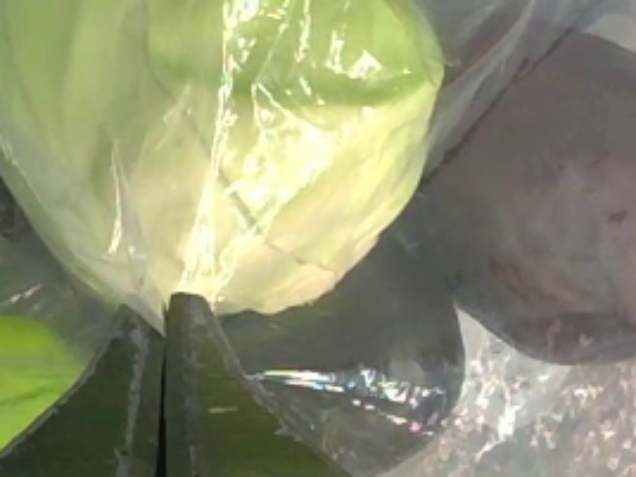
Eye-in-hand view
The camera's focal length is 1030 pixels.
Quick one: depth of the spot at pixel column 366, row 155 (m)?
The spot at pixel column 366, row 155 sits about 0.161 m away.
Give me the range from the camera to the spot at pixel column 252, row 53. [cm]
I'd say 15.0 cm.
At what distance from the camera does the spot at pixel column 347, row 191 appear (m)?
0.161 m, roughly.
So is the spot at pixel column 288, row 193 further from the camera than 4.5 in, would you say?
yes
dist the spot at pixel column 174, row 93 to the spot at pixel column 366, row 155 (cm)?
approx 3.2 cm
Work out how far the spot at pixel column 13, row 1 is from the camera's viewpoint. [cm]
It's about 15.6 cm away.
